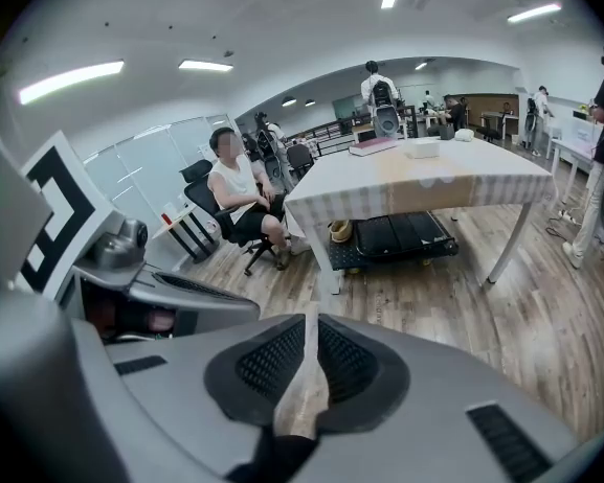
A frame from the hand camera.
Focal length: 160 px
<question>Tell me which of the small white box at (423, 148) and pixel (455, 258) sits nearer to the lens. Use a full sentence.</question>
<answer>Measured from the camera, the closer of the small white box at (423, 148) and pixel (455, 258) is the small white box at (423, 148).</answer>
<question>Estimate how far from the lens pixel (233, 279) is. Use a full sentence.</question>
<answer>In camera coordinates, pixel (233, 279) has a depth of 159.1 centimeters.</answer>
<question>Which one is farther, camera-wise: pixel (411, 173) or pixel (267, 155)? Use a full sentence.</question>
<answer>Given pixel (411, 173) and pixel (267, 155), the farther one from the lens is pixel (267, 155).</answer>
